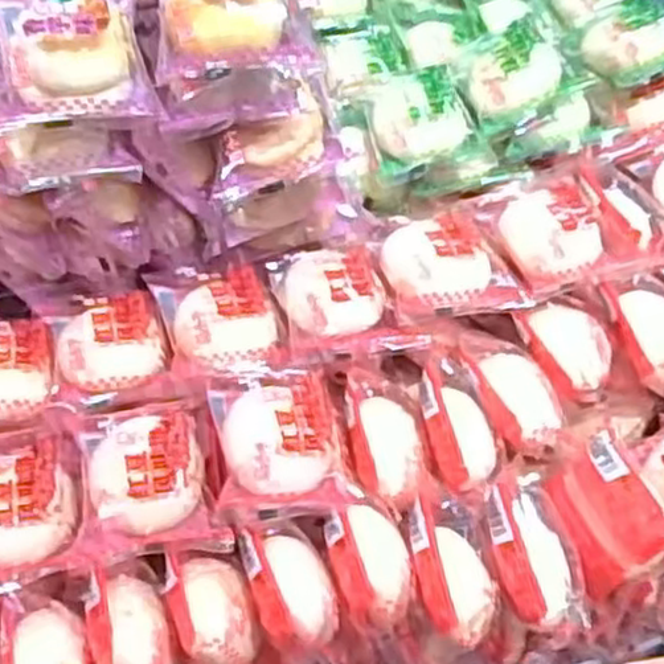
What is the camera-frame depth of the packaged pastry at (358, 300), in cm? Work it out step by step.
Opposite edges: (266, 264), (430, 340)
Actual size across the view ≈ 10.0 cm
Size in the image = √((430 - 266)² + (340 - 264)²) = 181 px
Focal length ≈ 930 px
Depth = focal length · actual size / size in the image = 930 · 10.0 / 181 = 51.4 cm
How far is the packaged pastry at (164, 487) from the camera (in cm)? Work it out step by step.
Opposite edges: (148, 404), (172, 549)
Actual size across the view ≈ 7.3 cm
Size in the image = √((172 - 148)² + (549 - 404)²) = 147 px
Depth = focal length · actual size / size in the image = 930 · 7.3 / 147 = 46.2 cm
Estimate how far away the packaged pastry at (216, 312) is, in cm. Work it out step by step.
Opposite edges: (146, 278), (281, 361)
Actual size across the view ≈ 8.7 cm
Size in the image = √((281 - 146)² + (361 - 278)²) = 158 px
Depth = focal length · actual size / size in the image = 930 · 8.7 / 158 = 51.2 cm
